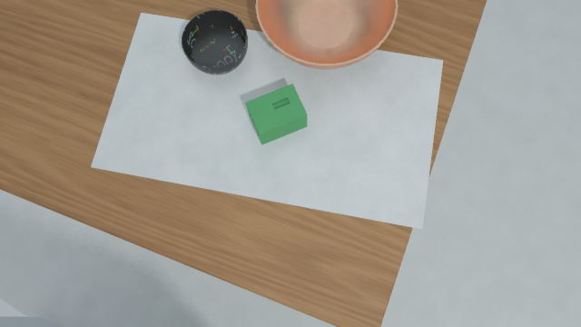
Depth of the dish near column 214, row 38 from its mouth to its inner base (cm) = 3.4
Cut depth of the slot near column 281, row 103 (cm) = 0.5
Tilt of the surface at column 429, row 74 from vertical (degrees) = 90
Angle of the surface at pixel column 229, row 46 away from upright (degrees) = 90
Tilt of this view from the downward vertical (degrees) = 17
